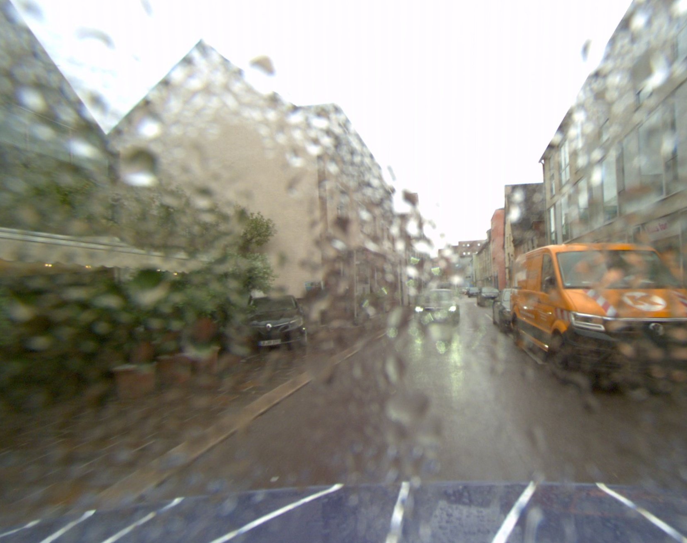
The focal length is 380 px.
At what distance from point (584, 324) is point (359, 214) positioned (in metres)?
14.4

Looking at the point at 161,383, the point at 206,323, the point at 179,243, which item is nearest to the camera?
the point at 161,383

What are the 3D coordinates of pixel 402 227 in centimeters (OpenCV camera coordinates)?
(532, -369, 3220)

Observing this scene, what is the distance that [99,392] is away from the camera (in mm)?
7368

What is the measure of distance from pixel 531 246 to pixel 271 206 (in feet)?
75.5

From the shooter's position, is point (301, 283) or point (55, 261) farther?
point (301, 283)

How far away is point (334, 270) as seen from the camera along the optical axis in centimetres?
1465

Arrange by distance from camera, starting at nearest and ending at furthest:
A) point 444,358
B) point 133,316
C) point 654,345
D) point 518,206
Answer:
point 654,345 < point 133,316 < point 444,358 < point 518,206

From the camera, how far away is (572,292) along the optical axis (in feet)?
17.4

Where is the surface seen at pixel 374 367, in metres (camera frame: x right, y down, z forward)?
(0.73, 2.03, 7.93)

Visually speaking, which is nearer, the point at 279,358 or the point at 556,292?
the point at 556,292

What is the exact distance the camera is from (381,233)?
23.2 meters

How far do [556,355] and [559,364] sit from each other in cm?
17

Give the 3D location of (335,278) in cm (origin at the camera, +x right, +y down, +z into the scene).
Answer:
(-16, 29, 1466)

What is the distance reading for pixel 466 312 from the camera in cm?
2273

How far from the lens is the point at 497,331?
1267 cm

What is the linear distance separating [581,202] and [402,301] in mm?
18252

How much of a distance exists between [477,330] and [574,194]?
972 centimetres

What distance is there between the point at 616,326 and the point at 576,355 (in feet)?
2.16

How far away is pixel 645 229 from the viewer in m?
10.4

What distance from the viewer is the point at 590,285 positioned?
256 inches

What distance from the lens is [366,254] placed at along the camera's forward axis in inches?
736

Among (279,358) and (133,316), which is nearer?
(133,316)
